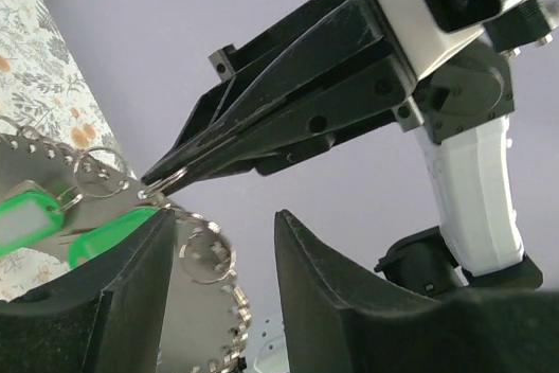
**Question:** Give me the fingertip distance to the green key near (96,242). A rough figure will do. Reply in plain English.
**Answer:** 7 cm.

